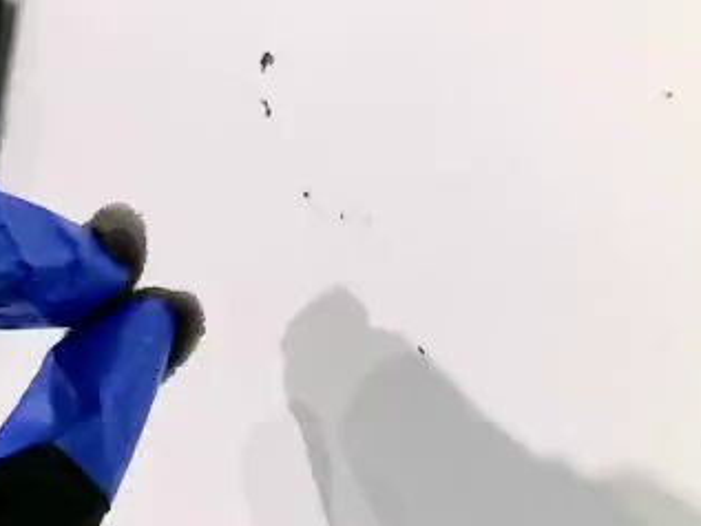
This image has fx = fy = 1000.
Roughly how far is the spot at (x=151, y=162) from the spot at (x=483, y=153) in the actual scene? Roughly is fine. Roughly 90 mm.
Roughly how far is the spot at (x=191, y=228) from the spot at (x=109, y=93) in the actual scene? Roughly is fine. Roughly 54 mm.
